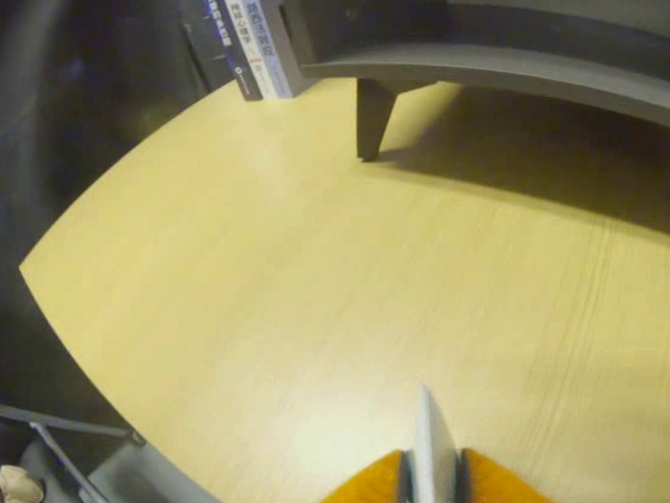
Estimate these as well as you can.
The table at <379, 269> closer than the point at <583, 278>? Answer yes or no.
No
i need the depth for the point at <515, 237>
Approx. 0.245 m
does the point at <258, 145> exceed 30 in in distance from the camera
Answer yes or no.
No
